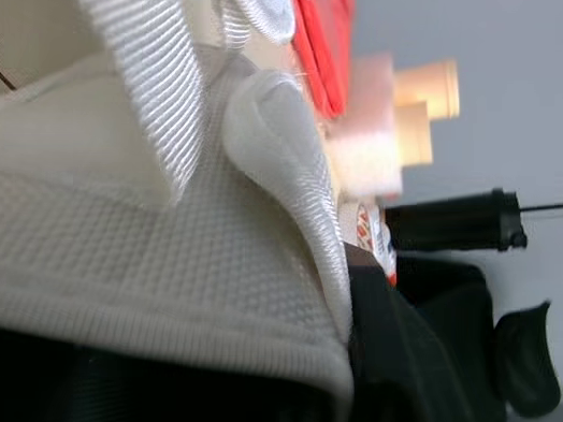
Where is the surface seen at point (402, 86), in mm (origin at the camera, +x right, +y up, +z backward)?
(121, 124, -424)

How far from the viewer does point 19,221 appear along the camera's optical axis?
0.181 feet

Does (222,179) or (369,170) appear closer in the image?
(222,179)

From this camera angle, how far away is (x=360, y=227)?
45.9 centimetres

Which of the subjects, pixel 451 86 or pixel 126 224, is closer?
pixel 126 224

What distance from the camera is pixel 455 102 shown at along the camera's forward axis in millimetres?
426

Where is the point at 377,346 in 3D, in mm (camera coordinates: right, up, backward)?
(13, -18, -57)

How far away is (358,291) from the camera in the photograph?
6.3 cm

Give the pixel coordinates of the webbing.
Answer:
(145, 105)

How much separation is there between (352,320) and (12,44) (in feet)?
0.353

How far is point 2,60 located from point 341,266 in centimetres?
9.9

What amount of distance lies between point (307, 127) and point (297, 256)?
2.5 cm

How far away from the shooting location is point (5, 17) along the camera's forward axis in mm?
106

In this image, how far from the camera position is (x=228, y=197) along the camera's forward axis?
0.062 m

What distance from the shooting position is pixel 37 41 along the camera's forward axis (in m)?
0.113

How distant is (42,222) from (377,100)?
391mm

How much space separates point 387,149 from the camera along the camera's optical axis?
38.3 cm
